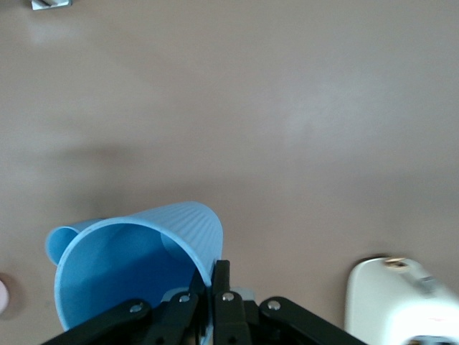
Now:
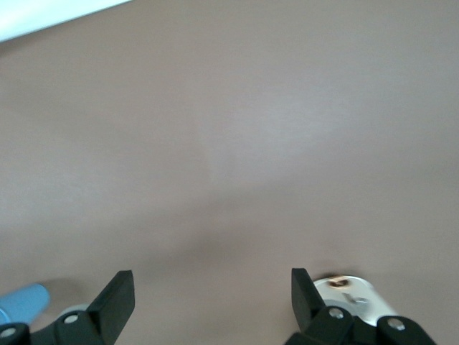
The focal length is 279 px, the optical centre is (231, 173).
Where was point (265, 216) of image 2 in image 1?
[335, 190]
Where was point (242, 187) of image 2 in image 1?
[318, 158]
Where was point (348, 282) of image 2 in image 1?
[404, 264]
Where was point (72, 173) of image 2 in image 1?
[153, 119]
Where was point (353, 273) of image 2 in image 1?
[409, 257]
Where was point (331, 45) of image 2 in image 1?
[438, 28]
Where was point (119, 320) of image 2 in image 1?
on the gripper
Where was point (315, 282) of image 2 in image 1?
[372, 260]
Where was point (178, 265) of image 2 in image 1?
[241, 223]
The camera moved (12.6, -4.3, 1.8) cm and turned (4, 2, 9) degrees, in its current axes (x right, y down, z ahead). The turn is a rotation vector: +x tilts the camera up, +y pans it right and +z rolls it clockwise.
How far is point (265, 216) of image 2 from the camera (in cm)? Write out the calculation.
In image 1: (335, 190)
Lens distortion: small
Without the rotation = (335, 190) rotated by (-4, -2, -9) degrees = (327, 194)
Parallax in x = 327 - 265 = 62 px
Pixels from centre = 327 - 231 = 96 px
Depth = (focal length × move right - pixels from centre × move ahead) / parallax = (279 × 12.6 - 96 × 1.8) / 62 = (3515.4 - 172.8) / 62 = 3342.6 / 62 = 53.9 cm
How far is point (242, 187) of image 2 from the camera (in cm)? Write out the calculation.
In image 1: (318, 158)
Lens distortion: small
Without the rotation = (318, 158) rotated by (-4, -2, -9) degrees = (305, 165)
Parallax in x = 305 - 242 = 63 px
Pixels from centre = 305 - 231 = 74 px
Depth = (focal length × move right - pixels from centre × move ahead) / parallax = (279 × 12.6 - 74 × 1.8) / 63 = (3515.4 - 133.2) / 63 = 3382.2 / 63 = 53.7 cm
